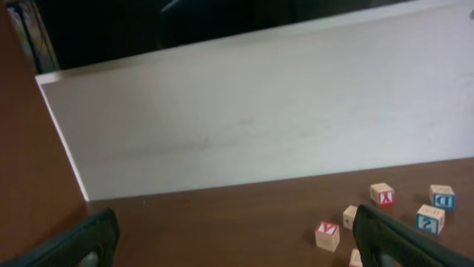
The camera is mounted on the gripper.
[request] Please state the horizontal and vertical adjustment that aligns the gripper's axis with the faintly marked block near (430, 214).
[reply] right by 312 millimeters, down by 213 millimeters
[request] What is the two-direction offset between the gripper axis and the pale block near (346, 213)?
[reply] right by 191 millimeters, down by 239 millimeters
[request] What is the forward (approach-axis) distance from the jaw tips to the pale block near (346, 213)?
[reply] 246 millimeters
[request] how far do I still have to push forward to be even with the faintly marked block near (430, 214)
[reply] 218 millimeters
